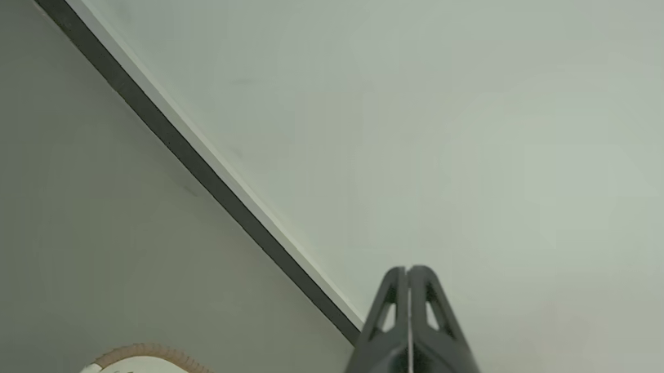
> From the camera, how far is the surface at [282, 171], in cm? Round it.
72 centimeters
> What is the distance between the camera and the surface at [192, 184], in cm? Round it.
75 centimeters
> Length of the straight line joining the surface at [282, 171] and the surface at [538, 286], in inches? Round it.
20 inches
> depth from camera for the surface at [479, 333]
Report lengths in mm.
776 millimeters
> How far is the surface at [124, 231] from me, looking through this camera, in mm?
606 millimeters
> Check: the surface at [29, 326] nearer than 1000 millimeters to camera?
yes
